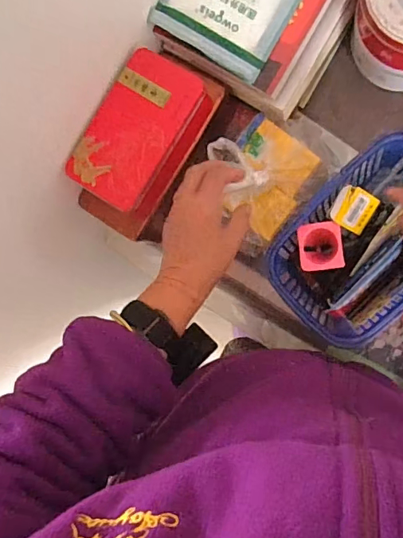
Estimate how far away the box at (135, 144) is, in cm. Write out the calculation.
Edges: (184, 66), (94, 217)
Physical span ≈ 20.4 cm
Span in pixels = √((184 - 94)² + (217 - 66)²) = 176 px
Focal length ≈ 450 px
Distance = focal length × physical span / span in pixels = 450 × 20.4 / 176 = 52.2 cm
